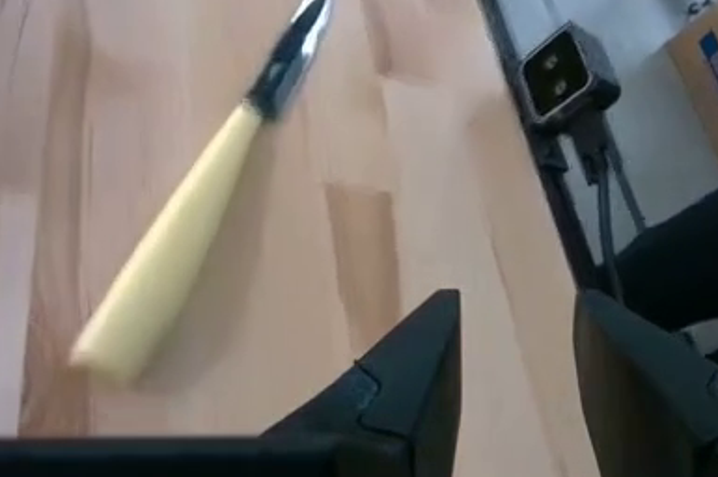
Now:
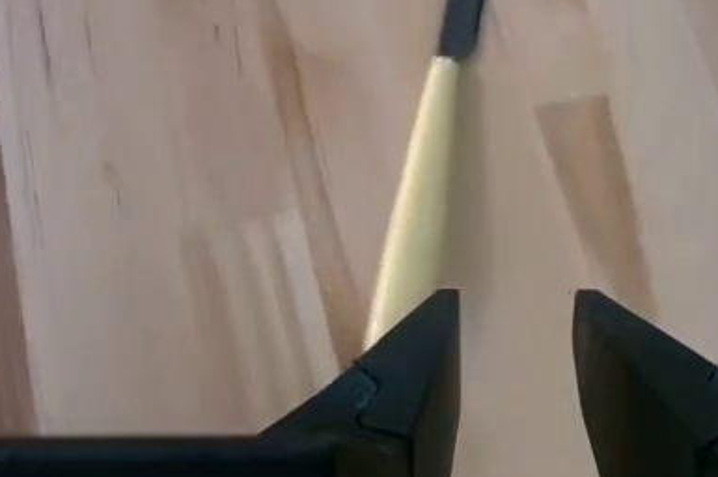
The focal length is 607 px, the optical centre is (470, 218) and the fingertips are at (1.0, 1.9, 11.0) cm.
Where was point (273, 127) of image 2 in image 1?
[38, 108]
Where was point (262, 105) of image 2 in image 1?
[32, 84]
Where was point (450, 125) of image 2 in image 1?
[237, 167]
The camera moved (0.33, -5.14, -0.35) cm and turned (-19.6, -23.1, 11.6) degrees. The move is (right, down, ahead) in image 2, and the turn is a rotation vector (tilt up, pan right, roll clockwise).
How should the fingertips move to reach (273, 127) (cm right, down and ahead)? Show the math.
Match in image 1: (38, 108)
Lens distortion: small
Without the rotation = (38, 108) rotated by (19.6, 23.1, -11.6) degrees = (284, -24)
Parallax in y = -24 - 127 = -151 px
Pixels from centre = -24 - 218 = -242 px
Depth = (focal length * move down - pixels from centre * move ahead) / parallax = (607 * (-5.14) - (-242) * (-0.35)) / (-151) = (-3119.98 - 84.7) / (-151) = -3204.68 / (-151) = 21.2 cm
Right of the camera = (x - centre x) * depth / focal length = (273 - 470) * 21.2 / 607 = -6.9 cm
Down from the camera = (y - centre y) * depth / focal length = (127 - 218) * 21.2 / 607 = -3.2 cm
From the fingertips = (right, down, depth) - fingertips = (-6.9, -3.2, 21.2) - (1.0, 1.9, 11.0) = (-7.9, -5.1, 10.2) cm
Would the fingertips close on that exact spot? no
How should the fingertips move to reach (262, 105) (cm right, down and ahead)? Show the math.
Match in image 1: (32, 84)
Lens distortion: small
Without the rotation = (32, 84) rotated by (19.6, 23.1, -11.6) degrees = (272, -45)
Parallax in y = -45 - 105 = -150 px
Pixels from centre = -45 - 218 = -263 px
Depth = (focal length * move down - pixels from centre * move ahead) / parallax = (607 * (-5.14) - (-263) * (-0.35)) / (-150) = (-3119.98 - 92.05) / (-150) = -3212.03 / (-150) = 21.4 cm
Right of the camera = (x - centre x) * depth / focal length = (262 - 470) * 21.4 / 607 = -7.3 cm
Down from the camera = (y - centre y) * depth / focal length = (105 - 218) * 21.4 / 607 = -4.0 cm
From the fingertips = (right, down, depth) - fingertips = (-7.3, -4.0, 21.4) - (1.0, 1.9, 11.0) = (-8.3, -5.9, 10.4) cm
Would the fingertips close on that exact spot? no
